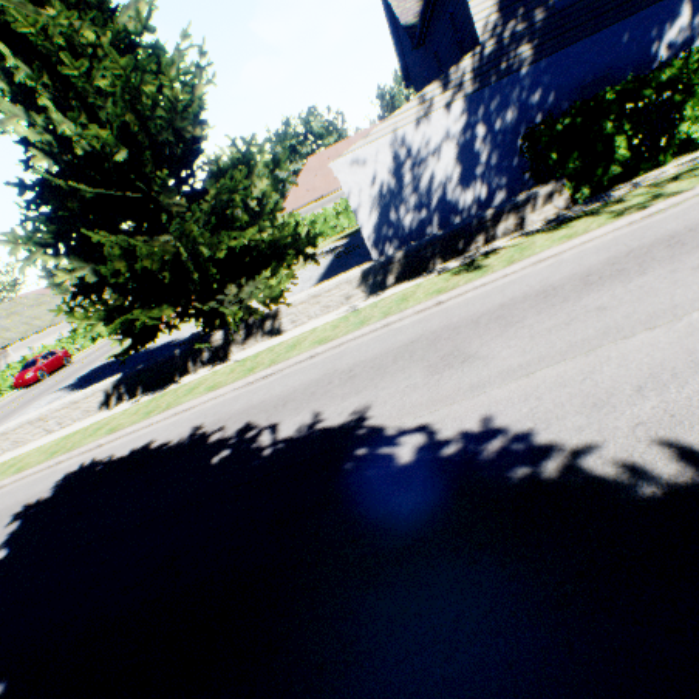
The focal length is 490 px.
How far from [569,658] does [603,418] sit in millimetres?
2213

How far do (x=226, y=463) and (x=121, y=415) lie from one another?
7.02 metres

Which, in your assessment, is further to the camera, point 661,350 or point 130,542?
point 130,542

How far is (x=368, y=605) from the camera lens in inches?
132

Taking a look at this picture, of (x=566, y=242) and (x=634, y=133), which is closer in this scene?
(x=566, y=242)

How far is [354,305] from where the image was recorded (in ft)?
41.0

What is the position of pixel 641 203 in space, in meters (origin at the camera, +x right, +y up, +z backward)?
(5.63, 2.78, -9.42)

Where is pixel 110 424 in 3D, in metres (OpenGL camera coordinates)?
(-5.75, -1.87, -12.28)

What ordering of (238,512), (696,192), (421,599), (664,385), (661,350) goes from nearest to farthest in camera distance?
(421,599)
(664,385)
(661,350)
(238,512)
(696,192)

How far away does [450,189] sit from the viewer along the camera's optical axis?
1513 cm

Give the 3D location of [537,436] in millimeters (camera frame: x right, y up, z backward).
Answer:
(1682, -788, -4263)

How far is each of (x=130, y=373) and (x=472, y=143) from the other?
38.3 ft

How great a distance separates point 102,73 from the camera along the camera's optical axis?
1087 cm

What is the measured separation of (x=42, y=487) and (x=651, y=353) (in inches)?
431

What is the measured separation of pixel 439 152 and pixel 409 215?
1964 millimetres

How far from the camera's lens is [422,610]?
3113mm

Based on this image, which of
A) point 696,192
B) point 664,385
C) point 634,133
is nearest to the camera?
point 664,385

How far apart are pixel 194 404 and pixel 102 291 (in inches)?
235

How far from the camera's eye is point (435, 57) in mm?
21209

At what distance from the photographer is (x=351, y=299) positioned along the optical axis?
41.9ft

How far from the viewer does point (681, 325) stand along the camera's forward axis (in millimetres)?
4891

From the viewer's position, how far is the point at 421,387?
636 centimetres

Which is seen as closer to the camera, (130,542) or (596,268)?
(130,542)
